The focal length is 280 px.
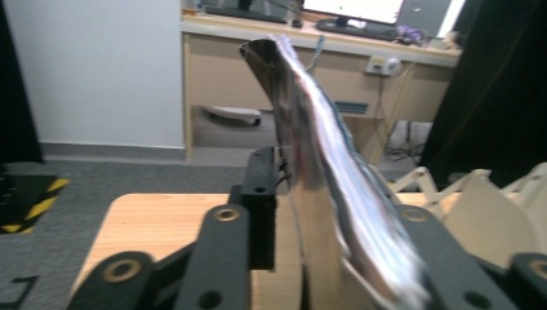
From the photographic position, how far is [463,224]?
1.094ft

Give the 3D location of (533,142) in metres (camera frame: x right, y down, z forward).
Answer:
(1.229, -0.056, 1.308)

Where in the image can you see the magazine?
[323, 175]

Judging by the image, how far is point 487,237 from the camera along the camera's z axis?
30.4 cm

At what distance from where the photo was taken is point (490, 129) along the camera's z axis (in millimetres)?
1400

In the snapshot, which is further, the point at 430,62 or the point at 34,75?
the point at 430,62

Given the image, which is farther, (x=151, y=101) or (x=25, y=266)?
(x=151, y=101)

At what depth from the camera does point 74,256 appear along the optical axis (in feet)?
3.332

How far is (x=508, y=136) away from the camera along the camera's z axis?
4.684 ft

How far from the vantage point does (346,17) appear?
5.756 feet

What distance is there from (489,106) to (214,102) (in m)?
1.365

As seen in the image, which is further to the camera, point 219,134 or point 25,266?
point 219,134

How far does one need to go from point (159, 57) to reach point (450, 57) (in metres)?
1.568

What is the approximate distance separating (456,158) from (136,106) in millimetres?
1705

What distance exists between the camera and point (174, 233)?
14.69 inches

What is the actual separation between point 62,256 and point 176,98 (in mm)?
825

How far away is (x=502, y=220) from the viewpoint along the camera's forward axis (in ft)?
0.943

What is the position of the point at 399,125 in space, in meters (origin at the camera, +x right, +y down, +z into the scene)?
(0.983, -0.222, 2.167)
